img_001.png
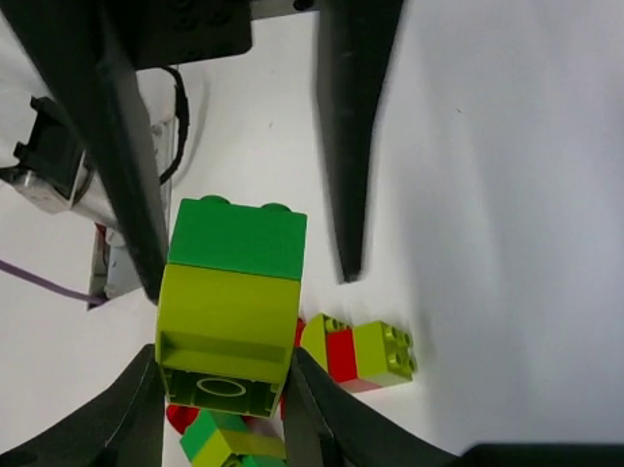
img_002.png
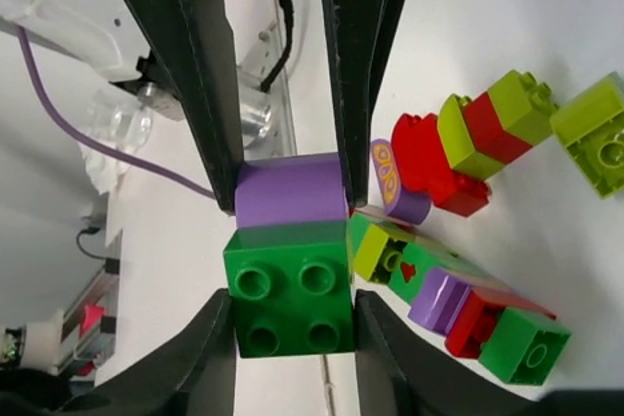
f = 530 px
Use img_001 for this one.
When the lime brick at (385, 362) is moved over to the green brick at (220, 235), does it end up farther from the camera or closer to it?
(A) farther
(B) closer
B
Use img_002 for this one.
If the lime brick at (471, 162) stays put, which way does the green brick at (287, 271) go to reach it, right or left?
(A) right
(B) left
A
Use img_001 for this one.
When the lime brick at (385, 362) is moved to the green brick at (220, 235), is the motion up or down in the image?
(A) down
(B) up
B
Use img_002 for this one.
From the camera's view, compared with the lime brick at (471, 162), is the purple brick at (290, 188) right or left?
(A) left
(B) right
A
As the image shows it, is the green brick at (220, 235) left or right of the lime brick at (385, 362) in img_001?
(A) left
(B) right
A
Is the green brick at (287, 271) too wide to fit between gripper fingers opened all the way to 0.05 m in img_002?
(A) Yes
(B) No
B
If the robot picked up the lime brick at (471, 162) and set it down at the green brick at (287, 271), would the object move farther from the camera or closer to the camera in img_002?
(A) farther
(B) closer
B
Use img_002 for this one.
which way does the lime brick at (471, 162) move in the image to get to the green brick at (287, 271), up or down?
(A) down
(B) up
A
